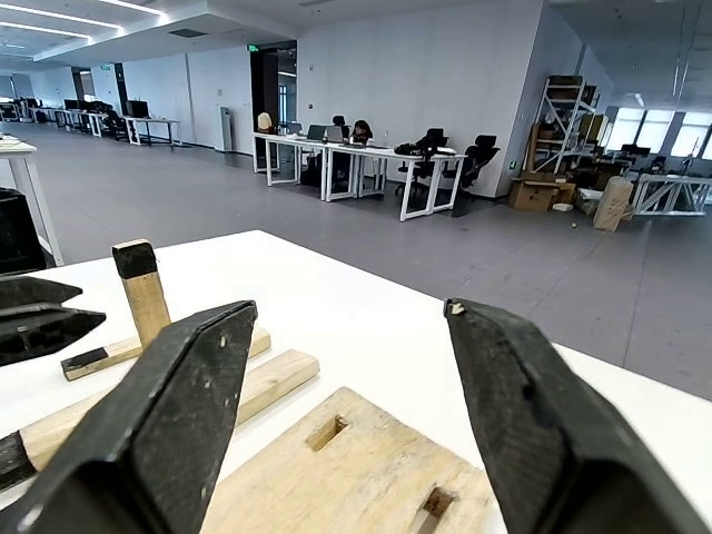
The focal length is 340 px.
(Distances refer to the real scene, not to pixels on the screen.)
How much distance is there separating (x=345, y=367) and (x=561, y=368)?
319 millimetres

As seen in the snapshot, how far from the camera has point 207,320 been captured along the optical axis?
7.9cm

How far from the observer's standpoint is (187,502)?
65 millimetres

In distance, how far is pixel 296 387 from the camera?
336 millimetres

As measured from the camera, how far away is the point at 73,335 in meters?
0.20

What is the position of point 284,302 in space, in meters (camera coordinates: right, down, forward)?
(-0.098, 0.019, 0.492)

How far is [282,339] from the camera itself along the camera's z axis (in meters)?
0.41

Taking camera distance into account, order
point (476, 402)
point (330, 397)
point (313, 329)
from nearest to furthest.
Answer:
1. point (476, 402)
2. point (330, 397)
3. point (313, 329)

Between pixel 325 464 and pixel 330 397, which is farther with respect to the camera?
pixel 330 397

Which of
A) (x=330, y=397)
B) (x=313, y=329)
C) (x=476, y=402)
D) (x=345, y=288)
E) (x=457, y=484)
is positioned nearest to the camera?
(x=476, y=402)

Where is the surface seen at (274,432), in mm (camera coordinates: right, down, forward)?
(-65, 122, 288)

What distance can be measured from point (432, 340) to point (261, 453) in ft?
0.83

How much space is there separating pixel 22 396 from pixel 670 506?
0.43 metres

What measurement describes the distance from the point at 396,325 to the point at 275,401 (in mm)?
199

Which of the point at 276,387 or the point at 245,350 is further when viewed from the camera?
the point at 276,387

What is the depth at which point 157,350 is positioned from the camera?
68 mm

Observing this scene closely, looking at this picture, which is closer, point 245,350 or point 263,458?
point 245,350

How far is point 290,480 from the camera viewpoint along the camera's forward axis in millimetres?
224

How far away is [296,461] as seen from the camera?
23.7 centimetres

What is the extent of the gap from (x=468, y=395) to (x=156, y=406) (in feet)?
0.23

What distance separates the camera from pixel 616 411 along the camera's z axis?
0.06m

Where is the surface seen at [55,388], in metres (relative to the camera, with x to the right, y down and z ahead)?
(-0.278, 0.094, 0.316)

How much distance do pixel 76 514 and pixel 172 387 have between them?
2.1cm
